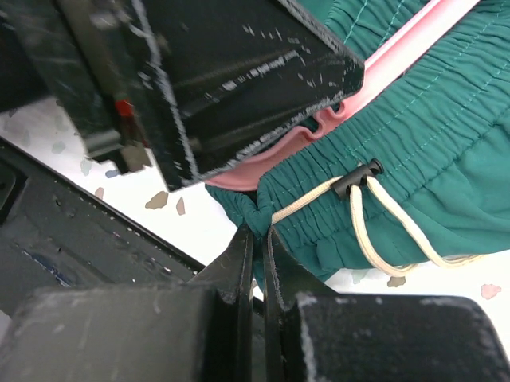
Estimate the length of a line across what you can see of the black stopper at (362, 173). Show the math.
Actual size ≈ 2.5 cm
Endpoints: (335, 193), (379, 162)
Apparent size = √((379 − 335)² + (193 − 162)²) = 54 px
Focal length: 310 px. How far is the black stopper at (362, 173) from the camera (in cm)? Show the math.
Depth = focal length × actual size ÷ apparent size = 310 × 2.5 ÷ 54 = 14.4 cm
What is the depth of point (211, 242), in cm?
21.9
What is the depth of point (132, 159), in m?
0.095
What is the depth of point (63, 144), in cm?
26.2
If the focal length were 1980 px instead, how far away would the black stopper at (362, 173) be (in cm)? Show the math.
Depth = focal length × actual size ÷ apparent size = 1980 × 2.5 ÷ 54 = 91.7 cm
